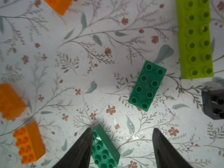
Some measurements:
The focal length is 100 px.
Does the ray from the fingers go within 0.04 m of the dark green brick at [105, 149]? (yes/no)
No.
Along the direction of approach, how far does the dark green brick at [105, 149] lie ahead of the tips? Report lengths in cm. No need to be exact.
Approx. 3 cm.
